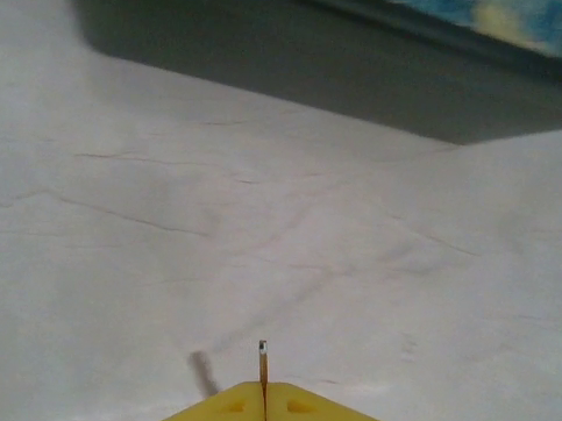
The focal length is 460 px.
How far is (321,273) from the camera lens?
19.0 centimetres

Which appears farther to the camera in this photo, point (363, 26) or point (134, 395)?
point (134, 395)

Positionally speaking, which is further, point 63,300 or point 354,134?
point 354,134

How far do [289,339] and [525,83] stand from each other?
0.123 metres

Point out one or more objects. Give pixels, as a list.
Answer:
- key [263,362]

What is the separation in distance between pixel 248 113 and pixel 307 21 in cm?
7.9

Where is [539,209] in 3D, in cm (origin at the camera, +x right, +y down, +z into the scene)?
(12.5, 0.0, 22.5)

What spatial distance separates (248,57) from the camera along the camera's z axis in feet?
0.581

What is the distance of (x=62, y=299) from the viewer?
0.159 m

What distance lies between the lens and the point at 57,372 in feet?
0.520

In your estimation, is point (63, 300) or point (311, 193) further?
point (311, 193)

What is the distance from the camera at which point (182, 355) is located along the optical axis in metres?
0.173

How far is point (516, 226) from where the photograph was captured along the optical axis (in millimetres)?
221

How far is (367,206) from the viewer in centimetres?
19.5

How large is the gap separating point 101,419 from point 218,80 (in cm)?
13.5

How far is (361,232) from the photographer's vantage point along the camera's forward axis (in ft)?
0.639

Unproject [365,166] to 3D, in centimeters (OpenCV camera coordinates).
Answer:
(3.5, -1.8, 19.4)

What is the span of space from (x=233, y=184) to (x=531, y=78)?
0.339 ft
